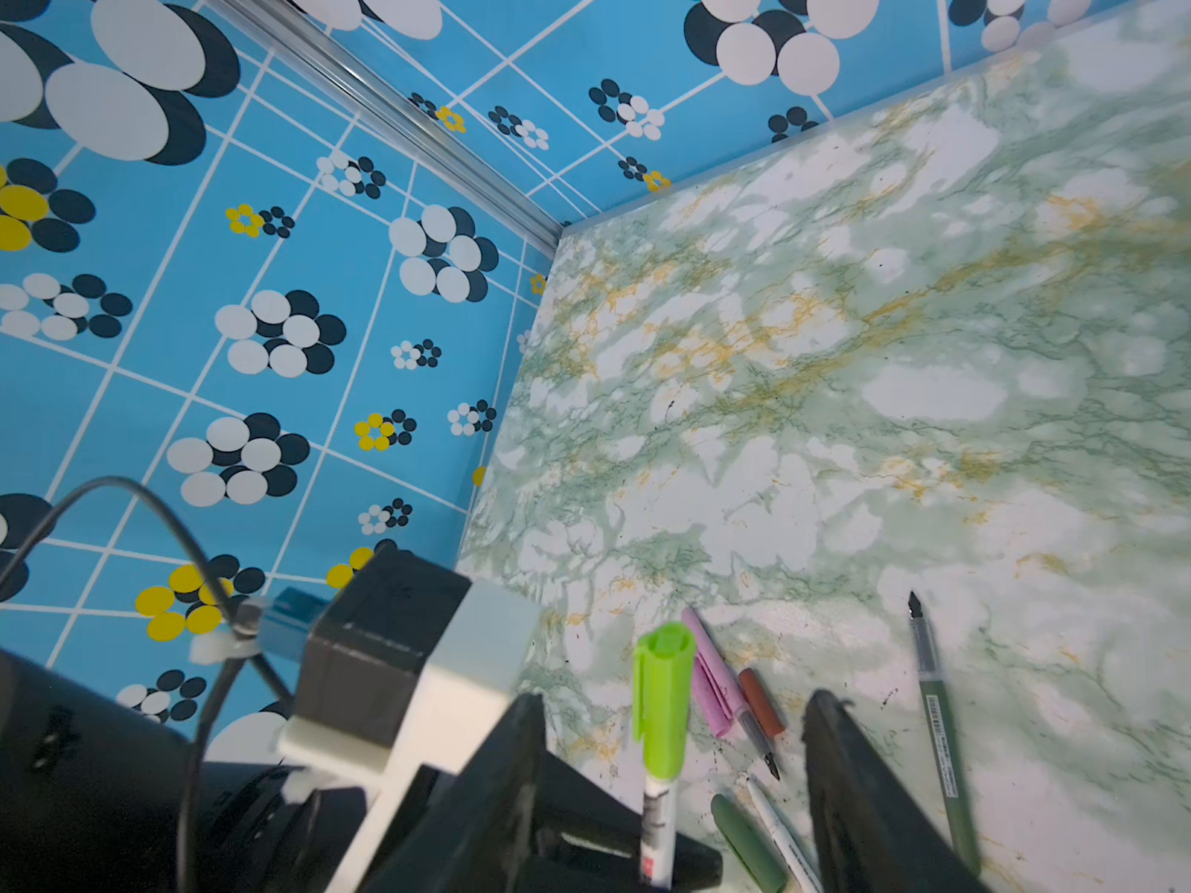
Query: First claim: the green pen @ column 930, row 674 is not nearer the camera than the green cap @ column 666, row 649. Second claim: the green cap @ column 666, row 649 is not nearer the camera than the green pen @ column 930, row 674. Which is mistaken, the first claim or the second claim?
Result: The second claim.
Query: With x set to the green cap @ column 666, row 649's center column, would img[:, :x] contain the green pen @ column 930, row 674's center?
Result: No.
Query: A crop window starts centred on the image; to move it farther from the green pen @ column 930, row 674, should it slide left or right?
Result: Left.
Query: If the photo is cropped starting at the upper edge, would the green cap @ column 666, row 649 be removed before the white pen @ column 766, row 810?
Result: Yes.
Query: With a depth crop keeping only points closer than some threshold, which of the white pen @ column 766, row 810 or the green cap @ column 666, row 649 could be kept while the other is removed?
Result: The green cap.
